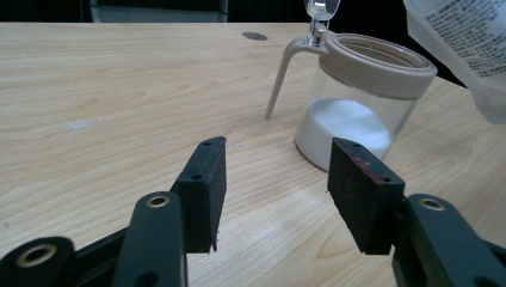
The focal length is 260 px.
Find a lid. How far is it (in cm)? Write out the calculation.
Position in the image: (375, 66)
Endpoints: (328, 51), (430, 82)
Apparent size = √((430 − 328)² + (82 − 51)²) = 107 px
Physical size ≈ 6.8 cm
Distance from the camera = focal length × physical size / apparent size = 260 × 6.8 / 107 = 16.5 cm
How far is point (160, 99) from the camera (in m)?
0.259
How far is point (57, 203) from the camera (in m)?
0.152
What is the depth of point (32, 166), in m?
0.169
